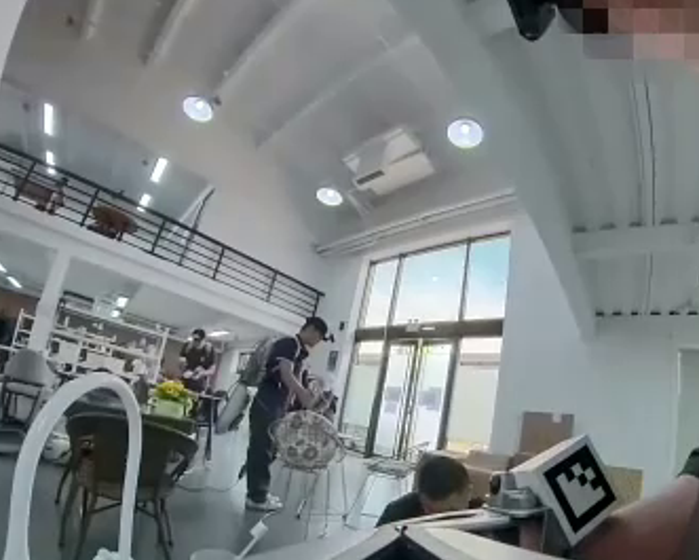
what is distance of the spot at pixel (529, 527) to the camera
About 15.8 centimetres
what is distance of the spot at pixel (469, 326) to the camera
About 498.2 centimetres
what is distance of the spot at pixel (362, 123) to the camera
About 550.4 centimetres
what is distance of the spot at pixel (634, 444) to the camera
About 243.7 centimetres
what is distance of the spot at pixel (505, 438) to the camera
About 351.5 centimetres
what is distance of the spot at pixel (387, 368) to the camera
About 580.1 centimetres
